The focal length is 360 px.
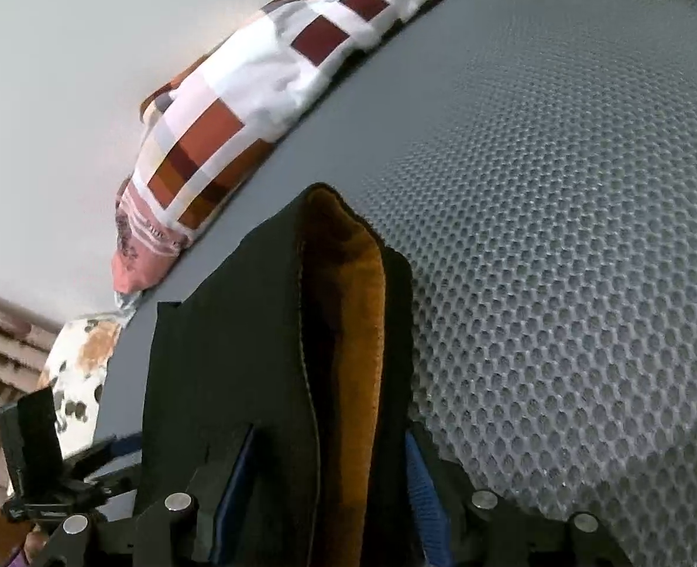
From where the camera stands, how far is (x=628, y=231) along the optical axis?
9.4 cm

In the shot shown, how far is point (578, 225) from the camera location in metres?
0.11

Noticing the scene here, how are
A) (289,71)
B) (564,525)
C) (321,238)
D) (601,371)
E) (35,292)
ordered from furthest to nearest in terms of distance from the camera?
(35,292) > (289,71) > (321,238) > (601,371) > (564,525)

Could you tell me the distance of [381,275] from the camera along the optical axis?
138mm

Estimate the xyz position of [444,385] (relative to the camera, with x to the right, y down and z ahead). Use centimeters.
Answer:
(3.5, 3.6, 12.3)

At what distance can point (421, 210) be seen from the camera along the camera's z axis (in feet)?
0.57

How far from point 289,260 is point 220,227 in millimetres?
322

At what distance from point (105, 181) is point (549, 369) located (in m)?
0.77

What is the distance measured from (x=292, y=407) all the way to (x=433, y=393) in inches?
2.03

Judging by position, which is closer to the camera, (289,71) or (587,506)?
(587,506)

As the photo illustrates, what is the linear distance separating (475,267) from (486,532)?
9.8cm

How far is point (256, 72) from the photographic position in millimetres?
327

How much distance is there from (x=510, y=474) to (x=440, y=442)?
0.095ft

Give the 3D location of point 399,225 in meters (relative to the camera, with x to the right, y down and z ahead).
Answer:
(0.026, -0.030, 0.181)

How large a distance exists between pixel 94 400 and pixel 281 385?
913 millimetres

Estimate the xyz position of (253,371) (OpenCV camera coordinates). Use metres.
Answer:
(-0.036, 0.033, 0.131)

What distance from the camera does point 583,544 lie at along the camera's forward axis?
0.05 metres

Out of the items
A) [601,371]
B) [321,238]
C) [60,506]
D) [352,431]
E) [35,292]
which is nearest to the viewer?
[601,371]

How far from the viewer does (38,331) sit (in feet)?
3.10

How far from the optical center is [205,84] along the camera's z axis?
34.3cm

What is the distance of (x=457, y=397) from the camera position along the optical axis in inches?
4.59

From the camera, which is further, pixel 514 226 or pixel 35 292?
pixel 35 292

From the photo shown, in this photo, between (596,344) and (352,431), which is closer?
(596,344)
